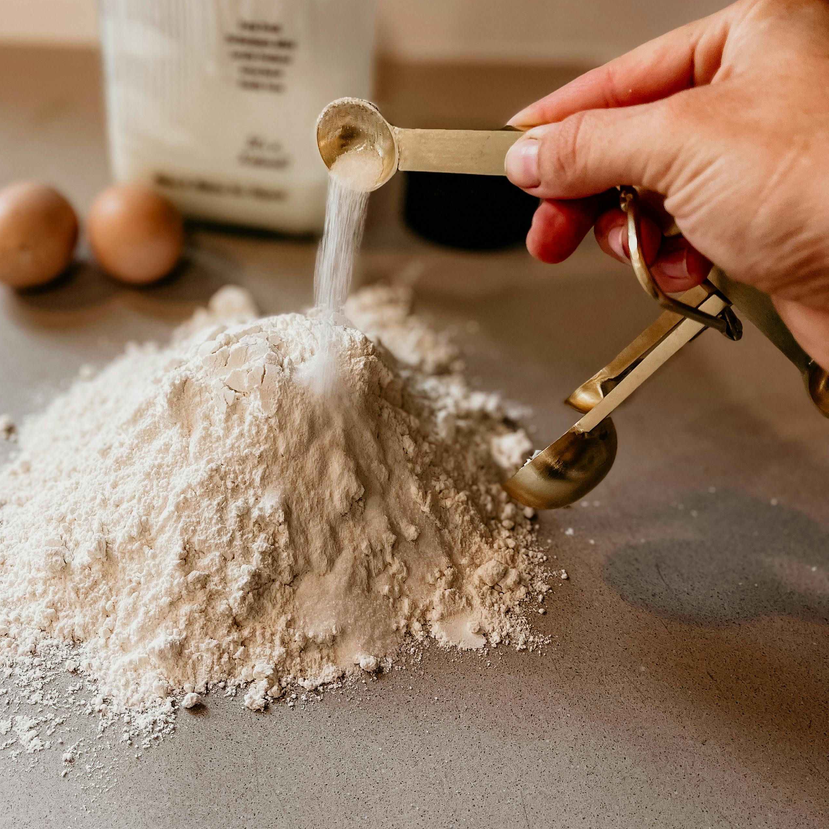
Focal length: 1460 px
[request] Work out which of the brown egg near (x=25, y=234) and the pile of flour near (x=254, y=511) is closer to the camera.
A. the brown egg B. the pile of flour
[reply] B.
[request] What would you say the width of the second brown egg near (x=135, y=232) is?
A. 168 mm B. 88 mm C. 46 mm D. 320 mm
[reply] C.
